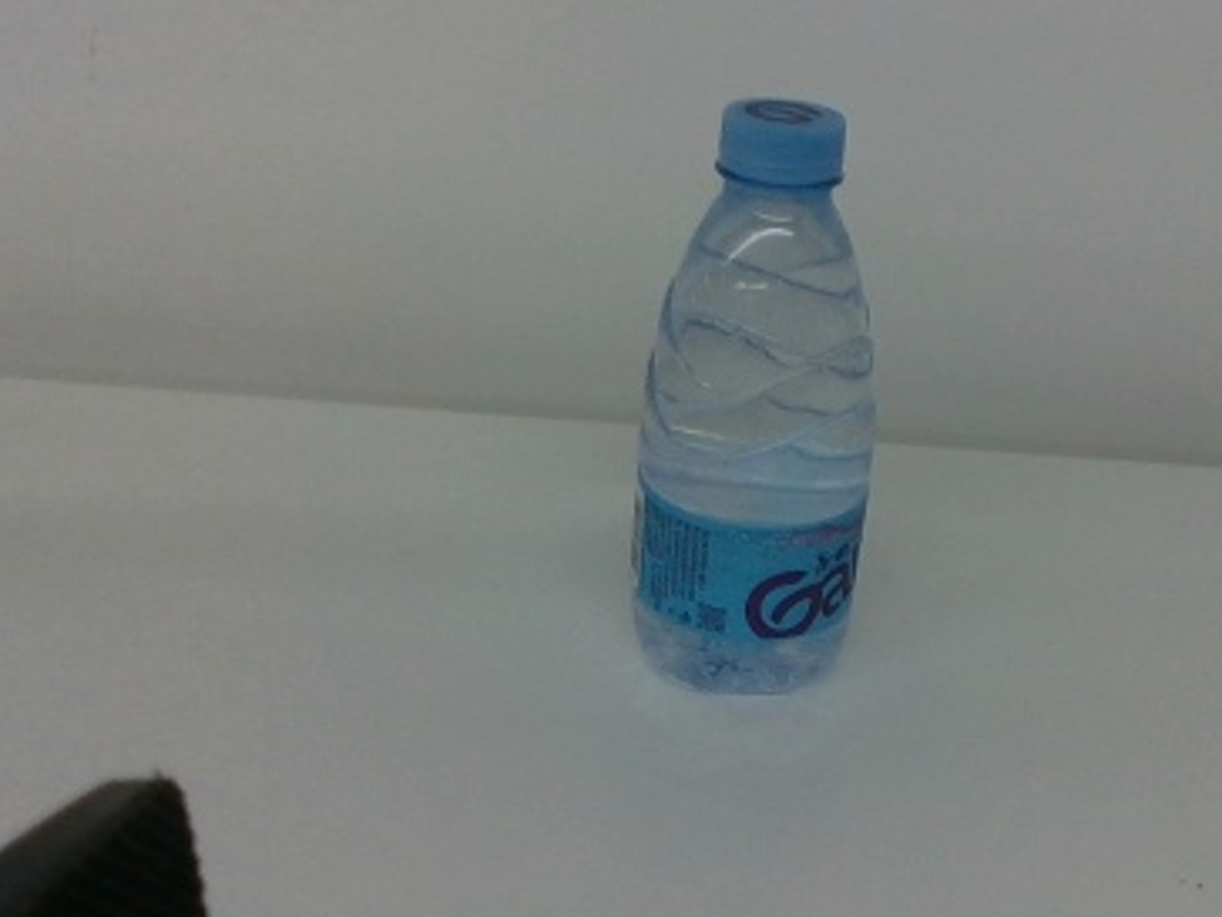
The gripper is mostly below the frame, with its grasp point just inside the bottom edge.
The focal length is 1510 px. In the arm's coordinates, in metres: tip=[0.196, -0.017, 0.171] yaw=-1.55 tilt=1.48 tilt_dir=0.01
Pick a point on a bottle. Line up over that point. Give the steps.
Bottle: at (757, 394)
Spot straight below the gripper: below the image
Offset right in the image: about 0.003 m
Offset up in the image: about 0.266 m
Image right, in the arm's axes = (cos(yaw), sin(yaw)) = (cos(-1.55), sin(-1.55)) = (0.021, -1.000)
Image up, in the arm's axes = (-sin(yaw), cos(yaw)) = (1.000, 0.021)
Move = offset right * image right + offset up * image up = 0.003 * (0.021, -1.000) + 0.266 * (1.000, 0.021) = (0.266, 0.003) m
Target = tip + move = (0.196, -0.017) + (0.266, 0.003) = (0.462, -0.014) m
Distance to move = sqrt(0.266^2 + 0.003^2) = 0.266 m
Lined up to begin with (within 0.02 m)? 0.266 >= 0.02, so no
